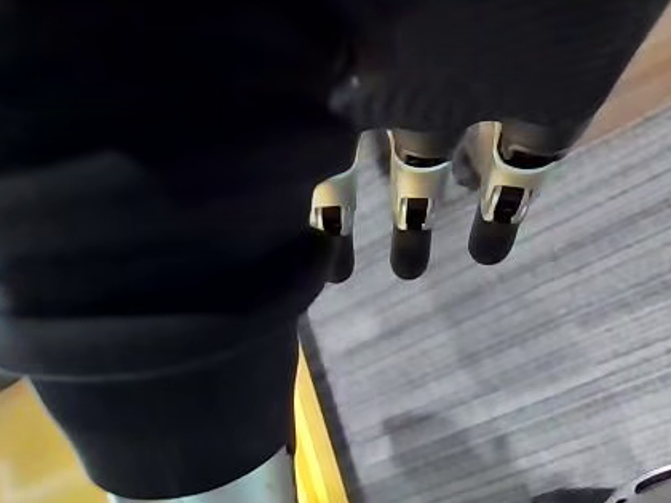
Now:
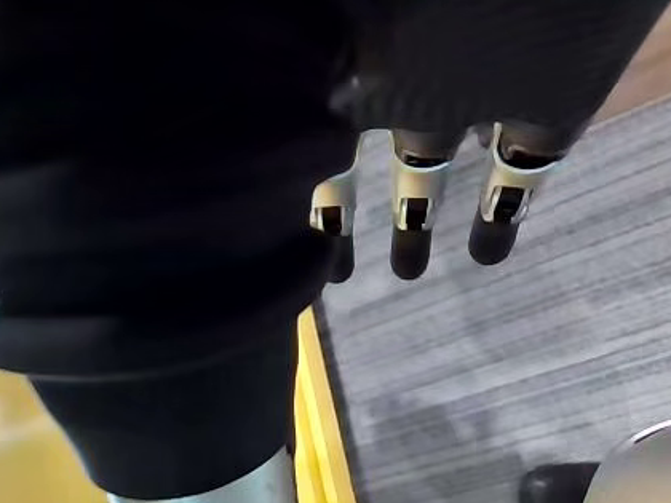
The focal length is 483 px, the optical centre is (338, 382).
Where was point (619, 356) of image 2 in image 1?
[613, 378]
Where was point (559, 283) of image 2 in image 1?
[547, 310]
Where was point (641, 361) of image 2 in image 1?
[636, 381]
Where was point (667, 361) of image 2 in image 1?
[661, 379]
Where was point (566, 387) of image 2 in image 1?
[564, 412]
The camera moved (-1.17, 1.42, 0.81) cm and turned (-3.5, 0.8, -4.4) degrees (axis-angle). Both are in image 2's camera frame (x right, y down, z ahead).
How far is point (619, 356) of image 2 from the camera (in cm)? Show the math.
In image 1: (613, 378)
Lens distortion: small
Without the rotation = (613, 378) rotated by (3.5, -0.8, 4.4) degrees = (605, 369)
Disparity in x = 605 - 619 = -14 px
Pixels from centre = 605 - 338 = 267 px
Depth = (focal length · move right - pixels from centre · move ahead) / disparity = (483 · (-1.17) - 267 · 0.81) / (-14) = (-565.11 - 216.27) / (-14) = -781.38 / (-14) = 55.8 cm
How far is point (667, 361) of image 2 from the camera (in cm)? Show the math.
In image 1: (661, 379)
Lens distortion: small
Without the rotation = (661, 379) rotated by (3.5, -0.8, 4.4) degrees = (652, 374)
Disparity in x = 652 - 667 = -15 px
Pixels from centre = 652 - 338 = 314 px
Depth = (focal length · move right - pixels from centre · move ahead) / disparity = (483 · (-1.17) - 314 · 0.81) / (-15) = (-565.11 - 254.34) / (-15) = -819.45 / (-15) = 54.6 cm
